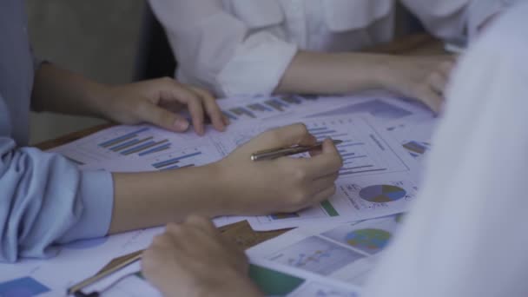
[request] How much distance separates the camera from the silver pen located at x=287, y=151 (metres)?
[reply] Relative to the camera, the silver pen located at x=287, y=151 sits at a depth of 1.180 m.
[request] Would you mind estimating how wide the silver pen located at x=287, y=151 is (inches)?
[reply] The silver pen located at x=287, y=151 is roughly 0.3 in across.
